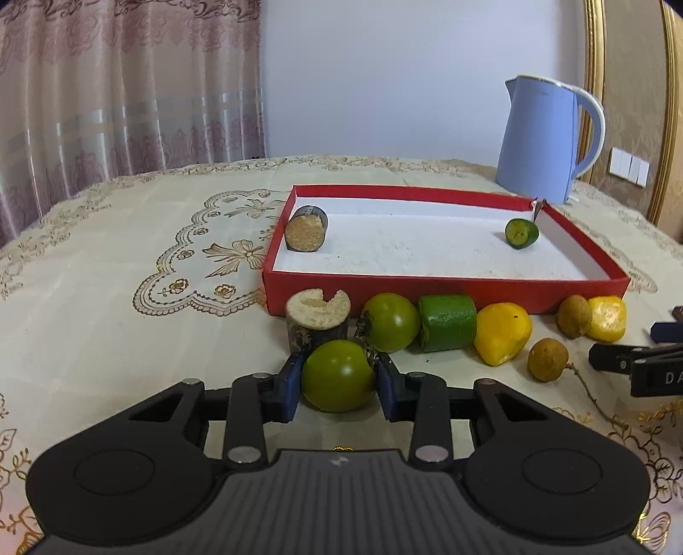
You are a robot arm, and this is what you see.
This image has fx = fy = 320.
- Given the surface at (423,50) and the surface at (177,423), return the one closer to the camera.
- The surface at (177,423)
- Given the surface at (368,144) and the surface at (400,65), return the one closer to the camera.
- The surface at (400,65)
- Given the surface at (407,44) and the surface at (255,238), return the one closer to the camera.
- The surface at (255,238)
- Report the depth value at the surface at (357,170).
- About 52.5 centimeters
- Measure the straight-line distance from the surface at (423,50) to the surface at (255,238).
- About 104.1 centimeters
